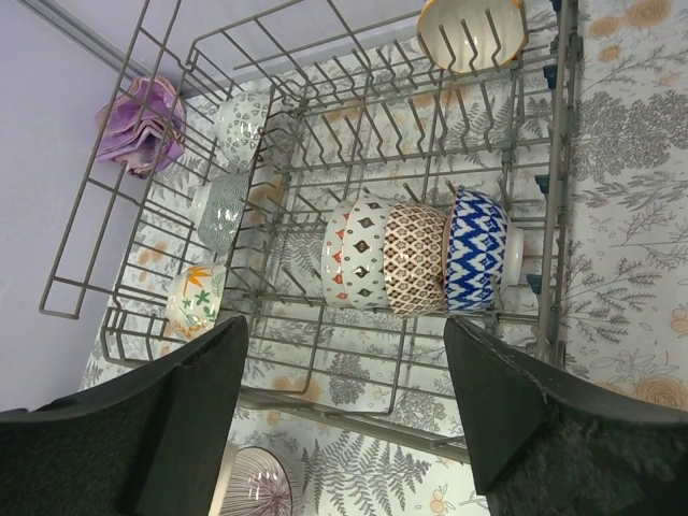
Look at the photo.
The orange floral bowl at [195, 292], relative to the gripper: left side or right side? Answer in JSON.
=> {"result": "left"}
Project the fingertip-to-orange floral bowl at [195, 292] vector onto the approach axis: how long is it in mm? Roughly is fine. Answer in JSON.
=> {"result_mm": 212}
